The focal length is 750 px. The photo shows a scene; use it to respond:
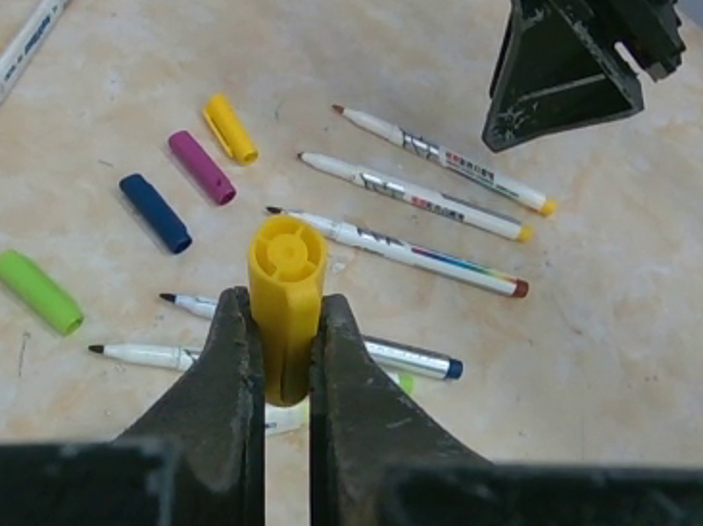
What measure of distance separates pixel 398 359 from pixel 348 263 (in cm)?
5.5

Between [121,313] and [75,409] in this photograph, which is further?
[121,313]

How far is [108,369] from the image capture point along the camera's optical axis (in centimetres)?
28.9

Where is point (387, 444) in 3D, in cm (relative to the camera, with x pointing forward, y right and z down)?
(7.9, 0.3, 1.8)

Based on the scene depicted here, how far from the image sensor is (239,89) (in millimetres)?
404

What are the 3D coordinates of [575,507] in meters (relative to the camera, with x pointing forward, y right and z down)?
(0.034, 0.010, 0.011)

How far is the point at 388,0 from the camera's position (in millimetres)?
503

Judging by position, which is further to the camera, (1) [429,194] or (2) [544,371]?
(1) [429,194]

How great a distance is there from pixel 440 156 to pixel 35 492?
397mm

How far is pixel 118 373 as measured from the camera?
0.29m

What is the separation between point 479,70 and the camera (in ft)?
1.61

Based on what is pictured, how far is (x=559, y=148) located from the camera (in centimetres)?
47.2

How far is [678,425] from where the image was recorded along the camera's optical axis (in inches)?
14.85

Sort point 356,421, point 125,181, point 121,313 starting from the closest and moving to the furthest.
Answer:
point 356,421 < point 121,313 < point 125,181

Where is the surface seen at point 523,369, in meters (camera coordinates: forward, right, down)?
(0.362, 0.080, 0.049)

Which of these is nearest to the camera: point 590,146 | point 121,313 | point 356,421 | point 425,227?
point 356,421

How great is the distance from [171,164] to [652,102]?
1.174 feet

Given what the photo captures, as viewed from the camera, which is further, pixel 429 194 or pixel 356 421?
pixel 429 194

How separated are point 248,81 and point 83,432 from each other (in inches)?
8.55

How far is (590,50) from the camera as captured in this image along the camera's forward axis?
1.036 ft

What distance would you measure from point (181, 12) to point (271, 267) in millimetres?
352

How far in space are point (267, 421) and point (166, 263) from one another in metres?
0.25

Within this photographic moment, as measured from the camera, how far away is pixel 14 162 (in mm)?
326
